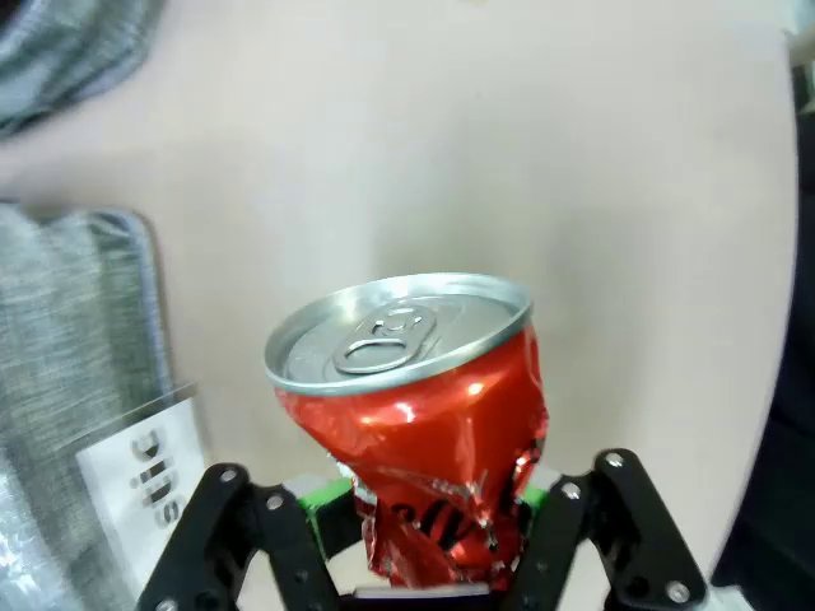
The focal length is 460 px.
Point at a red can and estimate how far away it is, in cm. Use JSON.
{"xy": [409, 372], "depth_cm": 9.6}
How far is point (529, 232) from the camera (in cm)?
19.4
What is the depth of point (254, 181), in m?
0.191
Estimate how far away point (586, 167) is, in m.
0.188
